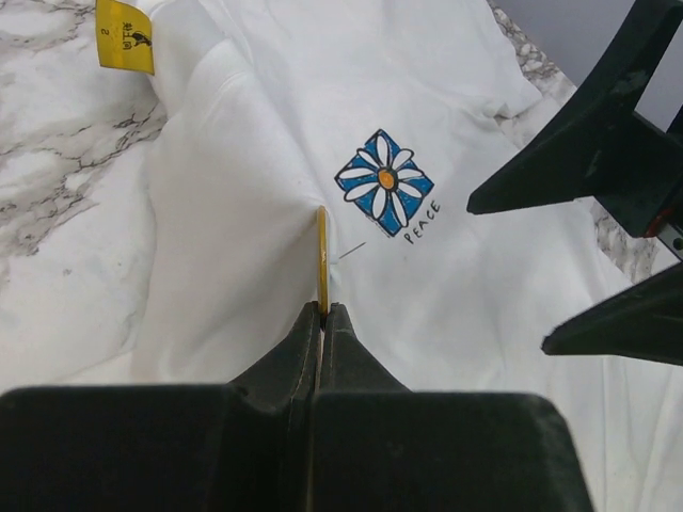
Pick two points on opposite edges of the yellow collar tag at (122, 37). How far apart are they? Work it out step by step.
Actual size ≈ 3.1 cm
Edge pixels: (96, 37), (151, 37)
Apparent size = 151 − 96 = 55 px
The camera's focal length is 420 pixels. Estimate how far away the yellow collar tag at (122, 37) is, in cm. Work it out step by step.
Distance = focal length × actual size ÷ apparent size = 420 × 3.1 ÷ 55 = 23.7 cm
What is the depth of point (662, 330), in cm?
15.8
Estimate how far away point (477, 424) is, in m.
0.032
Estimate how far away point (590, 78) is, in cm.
20.3
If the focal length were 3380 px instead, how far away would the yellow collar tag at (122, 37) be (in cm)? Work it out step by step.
Distance = focal length × actual size ÷ apparent size = 3380 × 3.1 ÷ 55 = 190.5 cm
